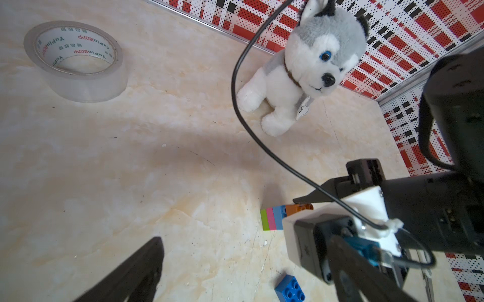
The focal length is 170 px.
Compared with the jaws, is the husky plush on the left or the right? Tell me briefly.
Answer:
Right, judging by the image.
What move in the gripper's own frame would carry the fingertips to the tape roll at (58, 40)? Reply in plain English.
Answer:
10.0 inches to the left, 4.2 inches up and 8.2 inches forward in the hand's frame.
Compute the distance along the gripper's forward axis from the finger tips to the husky plush. Tell me briefly.
Answer:
Estimated 8.8 inches.
Looking through the gripper camera, what's the vertical distance between the gripper's aim line and the husky plush? Tell me briefly.
Answer:
Should be 2.7 inches up.
